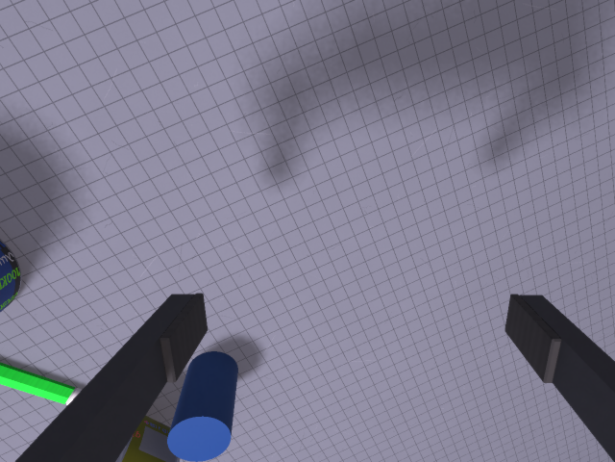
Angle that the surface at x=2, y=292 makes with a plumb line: 0 deg
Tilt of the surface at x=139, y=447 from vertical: 1 deg
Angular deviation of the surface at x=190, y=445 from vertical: 90 deg
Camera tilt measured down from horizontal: 69 deg
